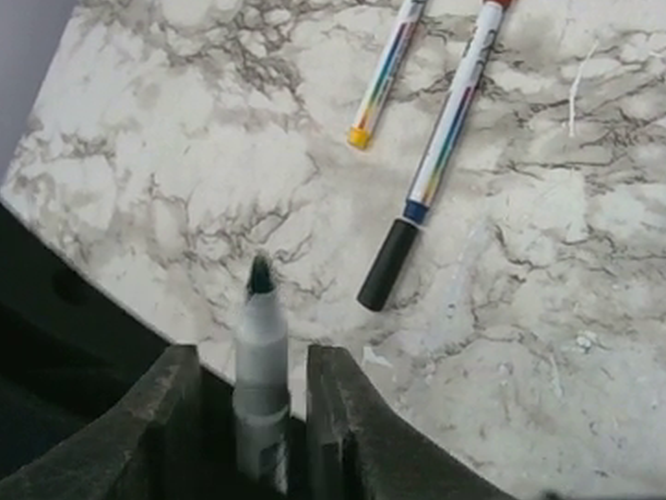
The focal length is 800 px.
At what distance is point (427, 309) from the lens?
1.120ft

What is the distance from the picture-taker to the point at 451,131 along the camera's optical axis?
13.90 inches

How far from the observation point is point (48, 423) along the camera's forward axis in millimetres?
139

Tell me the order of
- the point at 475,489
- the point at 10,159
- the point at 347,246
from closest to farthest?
1. the point at 475,489
2. the point at 347,246
3. the point at 10,159

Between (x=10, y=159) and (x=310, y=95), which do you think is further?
(x=10, y=159)

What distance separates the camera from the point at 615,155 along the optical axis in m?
0.30

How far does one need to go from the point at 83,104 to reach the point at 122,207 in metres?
0.14

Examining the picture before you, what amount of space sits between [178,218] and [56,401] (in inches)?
13.84

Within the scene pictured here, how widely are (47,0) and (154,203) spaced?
1.088 feet

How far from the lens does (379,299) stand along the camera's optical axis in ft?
1.16

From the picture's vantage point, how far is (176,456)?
4.31 inches

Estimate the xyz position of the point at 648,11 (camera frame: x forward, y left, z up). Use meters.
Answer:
(0.313, -0.120, 0.091)

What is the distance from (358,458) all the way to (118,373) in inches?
2.90

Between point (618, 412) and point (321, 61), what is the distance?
25.3 cm

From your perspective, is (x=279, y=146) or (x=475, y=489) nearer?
(x=475, y=489)

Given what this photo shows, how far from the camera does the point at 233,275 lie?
1.438 ft

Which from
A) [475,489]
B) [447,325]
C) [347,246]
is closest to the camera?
[475,489]

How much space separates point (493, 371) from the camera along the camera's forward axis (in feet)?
1.02

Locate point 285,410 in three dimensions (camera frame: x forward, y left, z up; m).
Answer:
(0.152, 0.009, -0.031)

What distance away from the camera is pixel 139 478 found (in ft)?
0.28

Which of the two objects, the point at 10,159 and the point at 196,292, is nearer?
the point at 196,292

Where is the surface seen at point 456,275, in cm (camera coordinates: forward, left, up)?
(33.6, -5.1, -1.1)

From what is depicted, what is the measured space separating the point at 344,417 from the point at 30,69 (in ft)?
2.37
